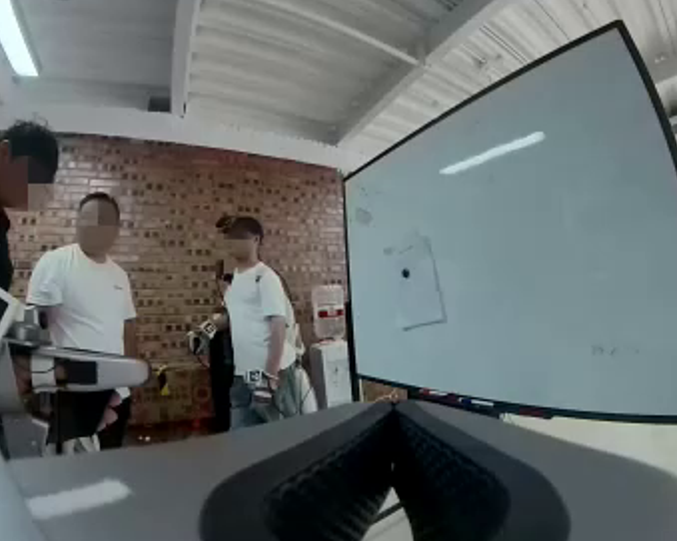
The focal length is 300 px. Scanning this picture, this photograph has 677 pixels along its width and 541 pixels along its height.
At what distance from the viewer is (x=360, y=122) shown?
7.795 feet

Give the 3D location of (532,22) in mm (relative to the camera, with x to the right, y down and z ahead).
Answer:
(1154, -1576, 1300)

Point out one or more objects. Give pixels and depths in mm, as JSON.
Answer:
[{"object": "paper", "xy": [410, 282], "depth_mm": 970}]

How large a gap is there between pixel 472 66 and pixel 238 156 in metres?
1.940

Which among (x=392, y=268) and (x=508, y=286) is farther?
(x=392, y=268)

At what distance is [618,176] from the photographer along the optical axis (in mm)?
435

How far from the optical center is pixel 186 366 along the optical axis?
80.99 inches

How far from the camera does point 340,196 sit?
2.717m

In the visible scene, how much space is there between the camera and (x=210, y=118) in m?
2.368

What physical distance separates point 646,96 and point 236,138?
8.421 ft

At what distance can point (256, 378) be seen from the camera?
141.4cm

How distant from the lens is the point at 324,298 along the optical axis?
2280 millimetres

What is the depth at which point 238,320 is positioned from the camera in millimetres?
1544

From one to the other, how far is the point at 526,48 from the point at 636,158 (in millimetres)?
1869

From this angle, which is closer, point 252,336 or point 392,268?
point 392,268

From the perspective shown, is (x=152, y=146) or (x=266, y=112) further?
(x=266, y=112)

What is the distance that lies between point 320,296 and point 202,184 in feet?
4.060

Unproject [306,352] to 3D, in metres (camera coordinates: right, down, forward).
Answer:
(-0.262, 0.651, 2.394)
